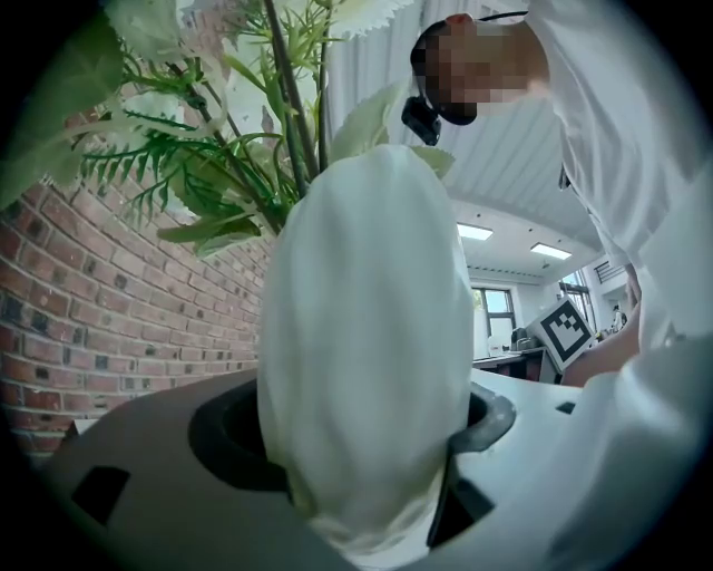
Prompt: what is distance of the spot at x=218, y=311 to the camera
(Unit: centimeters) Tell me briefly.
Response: From where the picture was taken, the spot at x=218, y=311 is about 66.8 cm away.

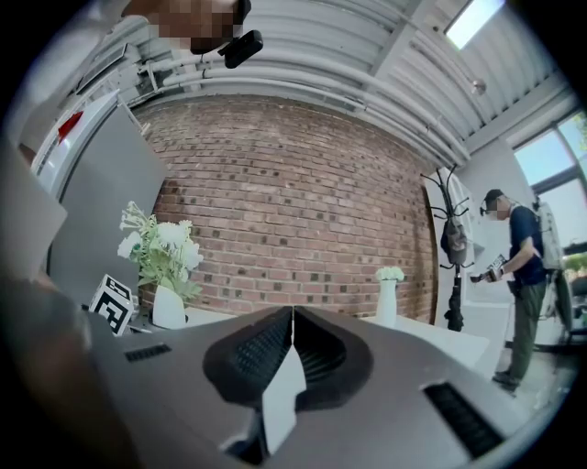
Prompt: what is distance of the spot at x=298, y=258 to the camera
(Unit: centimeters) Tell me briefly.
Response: From where the picture was taken, the spot at x=298, y=258 is about 72.7 cm away.

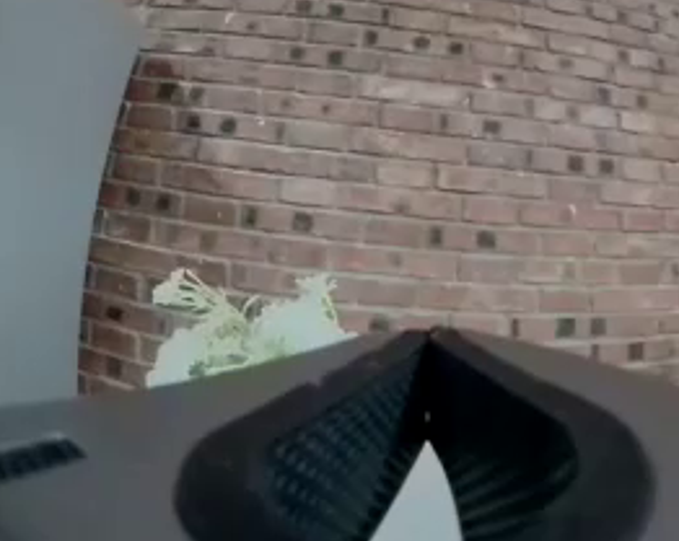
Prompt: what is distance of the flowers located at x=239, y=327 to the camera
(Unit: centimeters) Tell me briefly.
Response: From where the picture was taken, the flowers located at x=239, y=327 is about 28.7 cm away.

